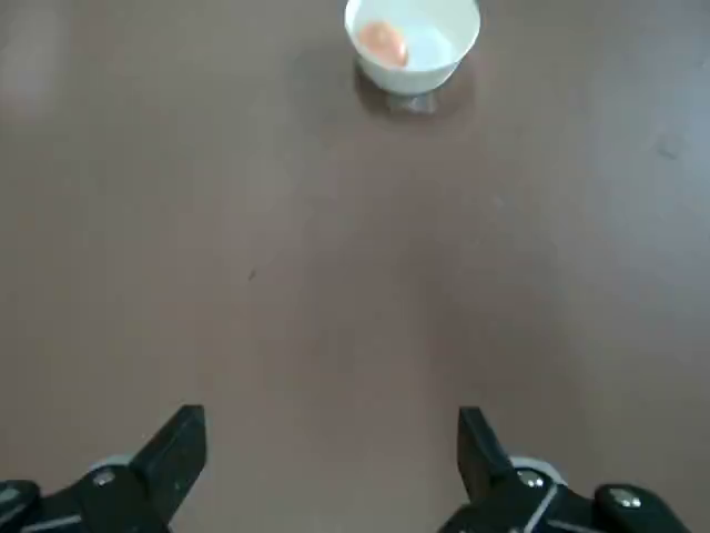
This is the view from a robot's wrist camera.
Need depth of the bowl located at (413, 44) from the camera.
Roughly 0.41 m from the viewpoint.
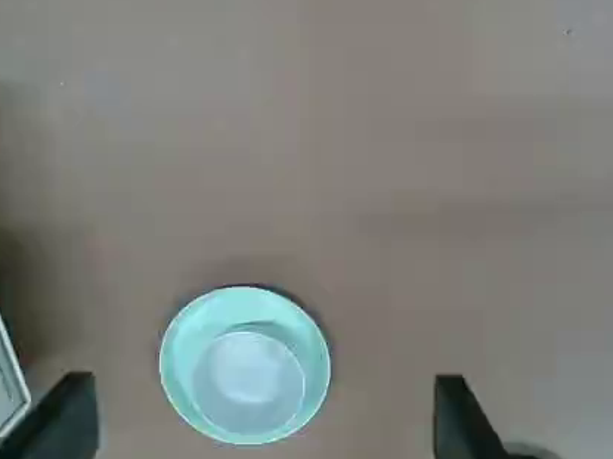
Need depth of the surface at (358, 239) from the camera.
Roughly 0.61 m from the viewpoint.
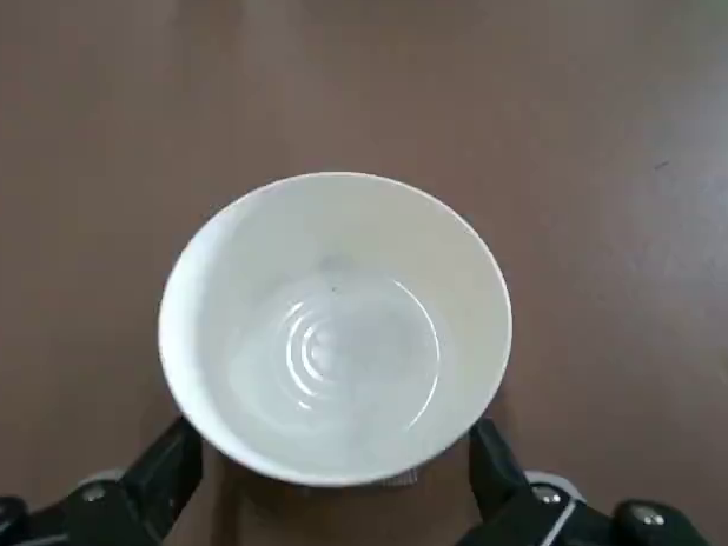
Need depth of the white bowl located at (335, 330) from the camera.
Roughly 0.17 m from the viewpoint.
